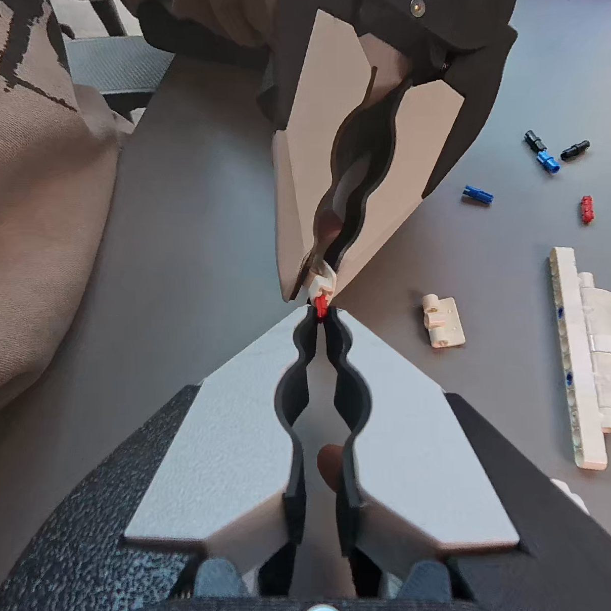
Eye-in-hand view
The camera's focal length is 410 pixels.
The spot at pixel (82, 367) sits 0.193 m from the camera.
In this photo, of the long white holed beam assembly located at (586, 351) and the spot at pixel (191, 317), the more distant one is the spot at pixel (191, 317).
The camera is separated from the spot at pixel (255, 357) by 0.105 m.
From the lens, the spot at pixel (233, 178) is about 0.250 m away.
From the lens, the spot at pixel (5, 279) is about 0.177 m away.
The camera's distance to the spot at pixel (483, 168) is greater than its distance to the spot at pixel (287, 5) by 0.085 m.
